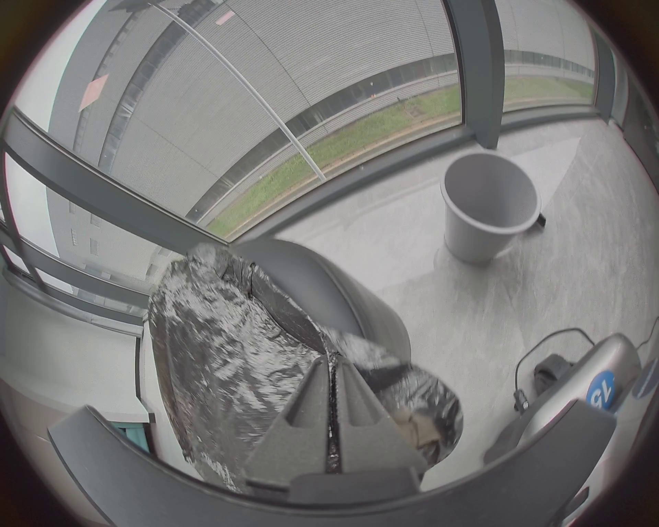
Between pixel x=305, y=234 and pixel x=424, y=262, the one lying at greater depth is pixel x=305, y=234.
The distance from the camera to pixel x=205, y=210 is 73.3 centimetres.
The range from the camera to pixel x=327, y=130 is 54.5 centimetres.
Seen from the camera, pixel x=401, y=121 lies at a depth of 53.6 centimetres.
